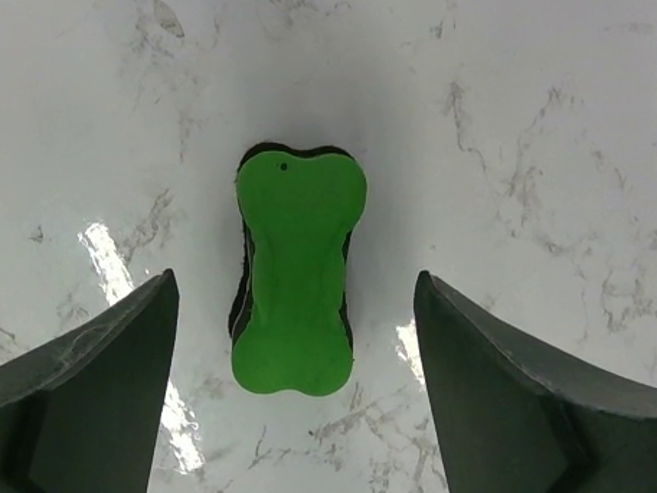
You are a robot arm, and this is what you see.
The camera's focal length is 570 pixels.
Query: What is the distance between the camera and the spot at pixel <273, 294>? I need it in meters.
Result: 0.164
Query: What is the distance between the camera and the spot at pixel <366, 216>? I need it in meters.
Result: 0.182
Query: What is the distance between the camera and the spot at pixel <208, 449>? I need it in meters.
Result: 0.196
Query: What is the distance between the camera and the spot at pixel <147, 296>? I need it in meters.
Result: 0.125
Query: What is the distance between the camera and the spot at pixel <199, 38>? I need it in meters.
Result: 0.167
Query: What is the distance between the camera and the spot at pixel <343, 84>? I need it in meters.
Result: 0.172
